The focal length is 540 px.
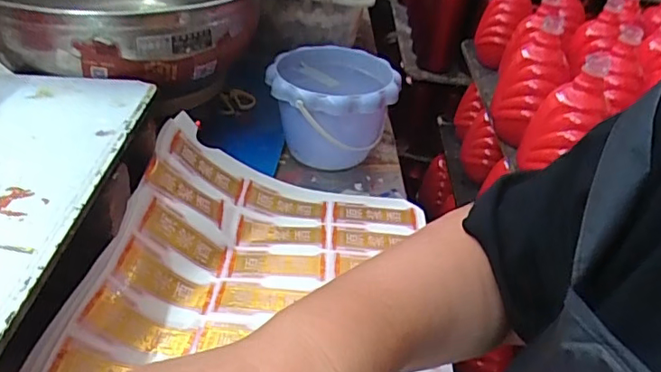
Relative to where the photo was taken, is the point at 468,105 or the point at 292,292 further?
the point at 468,105

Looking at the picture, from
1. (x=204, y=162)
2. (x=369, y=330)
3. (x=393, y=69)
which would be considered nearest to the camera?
(x=369, y=330)

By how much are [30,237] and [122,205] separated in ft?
0.35

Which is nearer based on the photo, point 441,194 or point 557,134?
point 557,134

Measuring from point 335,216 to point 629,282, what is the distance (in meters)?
0.39

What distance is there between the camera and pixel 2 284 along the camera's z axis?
0.32 m

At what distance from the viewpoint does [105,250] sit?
0.44 meters

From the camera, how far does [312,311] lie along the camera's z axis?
26.5 cm

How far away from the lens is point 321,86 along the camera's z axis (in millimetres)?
698

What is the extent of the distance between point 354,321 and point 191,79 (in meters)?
0.41

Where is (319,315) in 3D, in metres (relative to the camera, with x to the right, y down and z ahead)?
(-0.005, 0.062, 0.261)

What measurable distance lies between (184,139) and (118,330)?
0.21 m

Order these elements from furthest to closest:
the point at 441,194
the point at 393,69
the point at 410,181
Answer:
the point at 410,181 → the point at 441,194 → the point at 393,69

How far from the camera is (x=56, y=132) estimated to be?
0.45m

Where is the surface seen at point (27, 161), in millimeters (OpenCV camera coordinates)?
(-231, -19, 415)

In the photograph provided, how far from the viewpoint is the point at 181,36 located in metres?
0.54

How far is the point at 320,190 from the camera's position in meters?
0.64

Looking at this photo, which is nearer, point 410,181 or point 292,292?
point 292,292

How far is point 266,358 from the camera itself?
23.7 centimetres

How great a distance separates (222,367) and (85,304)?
0.791ft

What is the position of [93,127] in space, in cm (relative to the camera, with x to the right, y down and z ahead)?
(-20.1, -4.9, 46.2)

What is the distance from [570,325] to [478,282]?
95 mm

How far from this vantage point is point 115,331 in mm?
431
